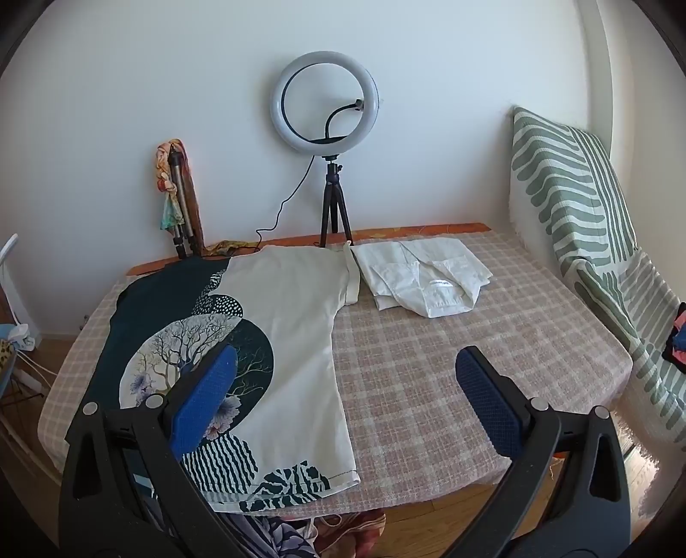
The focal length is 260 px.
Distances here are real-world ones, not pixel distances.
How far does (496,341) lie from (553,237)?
1.350 feet

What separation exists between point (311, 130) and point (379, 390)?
0.551 metres

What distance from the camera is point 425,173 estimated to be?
65.5cm

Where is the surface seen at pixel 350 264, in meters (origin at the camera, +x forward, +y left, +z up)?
(0.514, -0.009, 0.013)

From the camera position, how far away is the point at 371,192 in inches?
26.21

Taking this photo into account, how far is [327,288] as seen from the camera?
481 millimetres

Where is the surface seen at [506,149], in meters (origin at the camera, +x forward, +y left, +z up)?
(0.635, -0.490, 0.370)

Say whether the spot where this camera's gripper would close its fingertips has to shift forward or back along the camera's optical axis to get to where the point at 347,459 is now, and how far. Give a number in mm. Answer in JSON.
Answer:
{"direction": "forward", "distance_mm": 84}

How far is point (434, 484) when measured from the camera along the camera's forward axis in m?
0.189

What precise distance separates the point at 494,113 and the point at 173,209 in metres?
0.898

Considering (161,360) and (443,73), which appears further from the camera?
(443,73)

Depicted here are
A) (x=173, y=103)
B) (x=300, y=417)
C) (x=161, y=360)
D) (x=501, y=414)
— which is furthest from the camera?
(x=173, y=103)

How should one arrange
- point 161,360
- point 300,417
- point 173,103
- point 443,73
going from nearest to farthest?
point 300,417
point 161,360
point 173,103
point 443,73

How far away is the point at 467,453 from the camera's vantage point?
21.2 cm

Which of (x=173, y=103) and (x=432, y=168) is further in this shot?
(x=432, y=168)

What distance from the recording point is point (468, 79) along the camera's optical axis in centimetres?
51.4

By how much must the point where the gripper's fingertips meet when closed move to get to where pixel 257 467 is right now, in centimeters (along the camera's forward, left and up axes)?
(8.1, 9.4, -17.0)

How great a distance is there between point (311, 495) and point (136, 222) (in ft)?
2.568

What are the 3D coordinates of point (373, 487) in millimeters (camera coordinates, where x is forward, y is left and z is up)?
(194, -27, -212)

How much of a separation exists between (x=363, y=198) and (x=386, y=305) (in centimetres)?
35.1

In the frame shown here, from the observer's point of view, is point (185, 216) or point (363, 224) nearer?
point (185, 216)

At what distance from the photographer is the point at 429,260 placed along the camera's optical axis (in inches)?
19.13

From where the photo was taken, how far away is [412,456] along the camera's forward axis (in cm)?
22.0

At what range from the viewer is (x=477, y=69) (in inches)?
19.55

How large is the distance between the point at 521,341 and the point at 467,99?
61.0 cm

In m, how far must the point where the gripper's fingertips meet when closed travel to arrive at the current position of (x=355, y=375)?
0.213

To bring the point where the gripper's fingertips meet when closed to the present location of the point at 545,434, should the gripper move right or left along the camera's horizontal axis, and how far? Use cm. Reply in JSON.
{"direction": "right", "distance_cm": 5.5}
